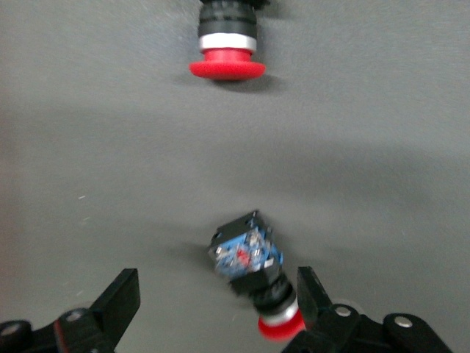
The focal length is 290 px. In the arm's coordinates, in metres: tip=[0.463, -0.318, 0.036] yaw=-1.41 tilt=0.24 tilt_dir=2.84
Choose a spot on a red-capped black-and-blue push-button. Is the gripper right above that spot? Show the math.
Red-capped black-and-blue push-button: at (253, 273)
Where the gripper would land: (221, 280)
Gap right in the picture ≈ 0.020 m
Gap up in the picture ≈ 0.007 m
Picture right, in the arm's axes = (cos(yaw), sin(yaw)) = (cos(-1.41), sin(-1.41)) = (0.160, -0.987)
Picture up, in the arm's axes = (-sin(yaw), cos(yaw)) = (0.987, 0.160)
Move = gap right × picture right + gap up × picture up = 0.020 × (0.160, -0.987) + 0.007 × (0.987, 0.160) = (0.010, -0.019) m
Target = tip + move = (0.463, -0.318) + (0.010, -0.019) = (0.473, -0.337) m
Distance to move = √(0.010² + (-0.019)²) = 0.021 m
Lined up (within 0.02 m)? 0.021 ≥ 0.02, so no
